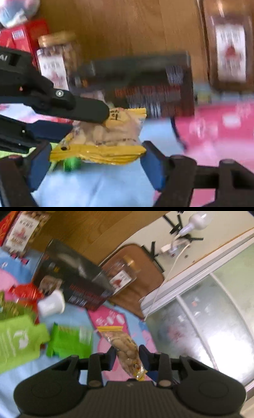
Query: Which is at less depth: the point at <6, 77> or the point at <101, 54>? Format: JSON
Result: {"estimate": "point at <6, 77>"}
Query: Camera-to-point at <169, 50> range, in centimeters? Roughly is fine. Format: JSON
Result: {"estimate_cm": 54}
Query: When you look at this picture and think about how far things are from the camera, which would you say is nearer, the point at <177, 91> or the point at <133, 9>? Format: JSON
Result: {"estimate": "point at <177, 91>"}
Query: What's the camera's distance to the point at <90, 165>, in centimeters? Roughly is fine. Format: JSON
Result: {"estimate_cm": 28}
Query: What's the camera depth reading for the point at <113, 45>, in centimeters? Roughly is fine. Format: JSON
Result: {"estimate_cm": 56}
Query: What's the 3D distance the point at <133, 9> to the point at <6, 77>, in centimeters? Roughly is fine. Format: JSON
Result: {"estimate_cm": 45}
